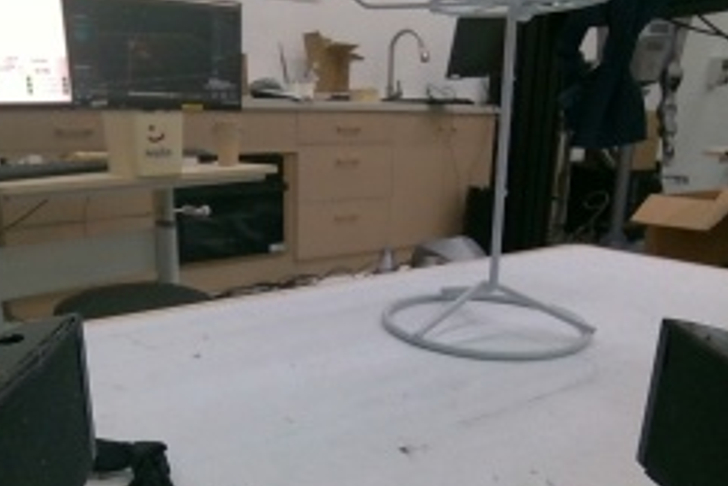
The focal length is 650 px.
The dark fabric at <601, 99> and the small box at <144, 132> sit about 1.245 meters from each other.
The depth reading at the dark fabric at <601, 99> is 0.392 meters.
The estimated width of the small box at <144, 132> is 0.168 meters.
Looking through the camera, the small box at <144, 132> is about 1.476 meters away.
